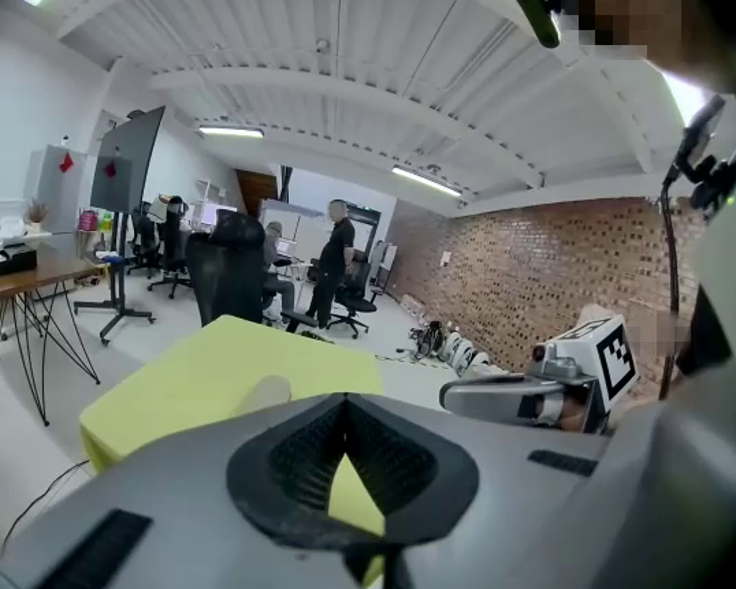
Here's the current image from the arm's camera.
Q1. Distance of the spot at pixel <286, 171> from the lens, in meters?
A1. 4.848 m

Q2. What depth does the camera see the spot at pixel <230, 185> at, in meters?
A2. 4.248 m

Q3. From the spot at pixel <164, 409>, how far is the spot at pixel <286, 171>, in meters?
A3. 6.111 m

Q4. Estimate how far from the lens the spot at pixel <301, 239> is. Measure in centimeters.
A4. 469.4 cm

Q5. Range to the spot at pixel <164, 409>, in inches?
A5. 9.7 in

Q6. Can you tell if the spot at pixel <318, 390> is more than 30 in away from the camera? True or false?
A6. false

